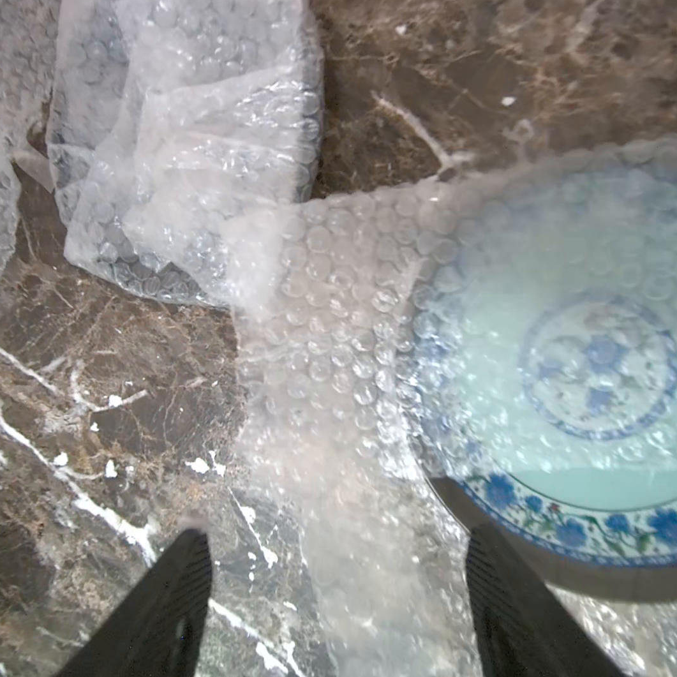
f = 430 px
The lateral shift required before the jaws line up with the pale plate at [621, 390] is 4.3 in right.
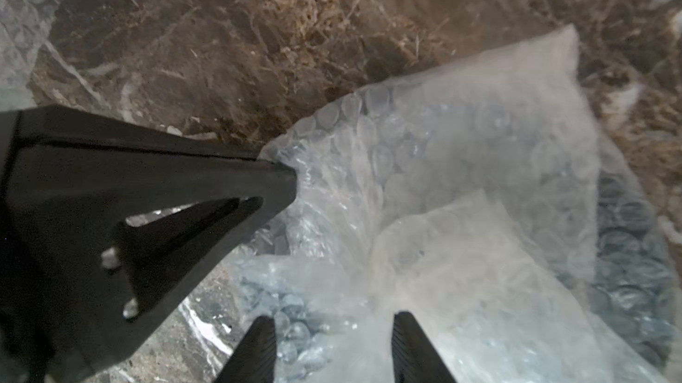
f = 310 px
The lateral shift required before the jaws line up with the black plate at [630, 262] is 4.1 in right.
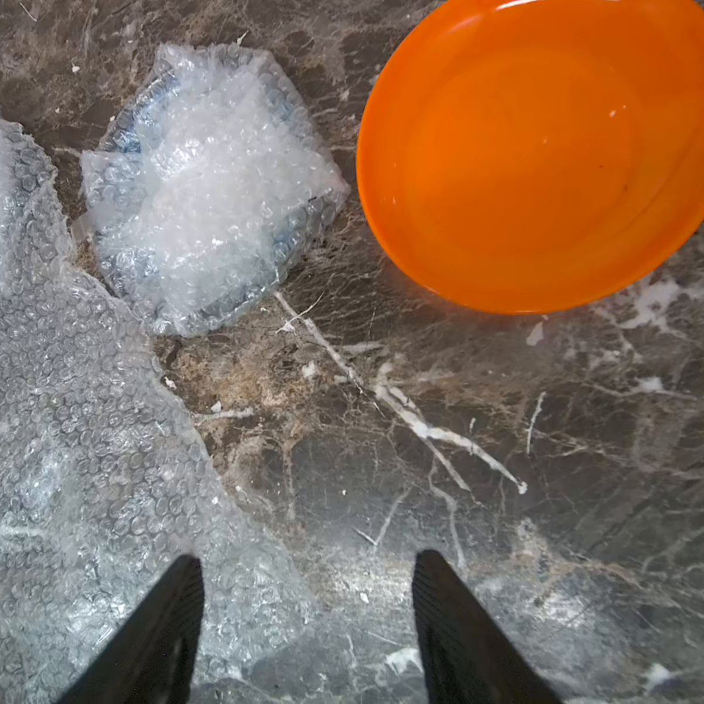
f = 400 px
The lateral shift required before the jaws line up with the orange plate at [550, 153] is 4.6 in right.
